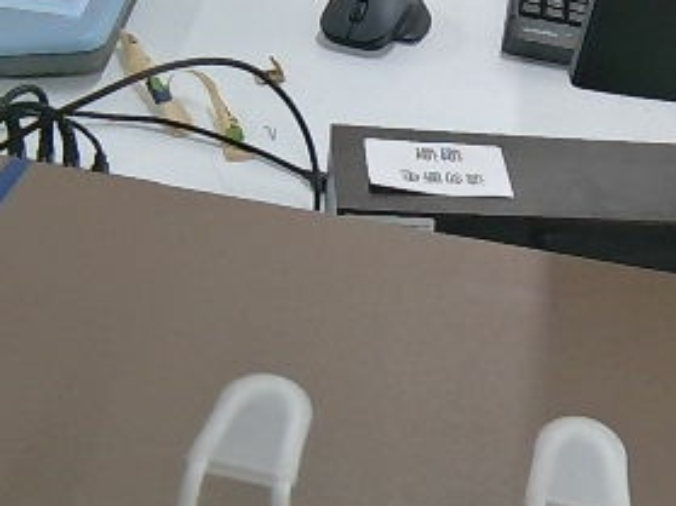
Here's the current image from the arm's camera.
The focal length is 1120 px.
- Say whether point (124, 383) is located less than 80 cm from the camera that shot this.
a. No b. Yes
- b
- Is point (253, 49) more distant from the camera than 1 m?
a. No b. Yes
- a
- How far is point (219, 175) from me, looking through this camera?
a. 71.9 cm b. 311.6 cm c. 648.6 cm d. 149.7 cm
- a
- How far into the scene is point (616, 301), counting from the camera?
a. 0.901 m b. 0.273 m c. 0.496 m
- c
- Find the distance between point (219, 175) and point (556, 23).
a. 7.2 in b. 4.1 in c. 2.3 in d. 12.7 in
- d
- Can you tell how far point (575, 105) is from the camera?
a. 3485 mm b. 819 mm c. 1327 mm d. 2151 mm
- b
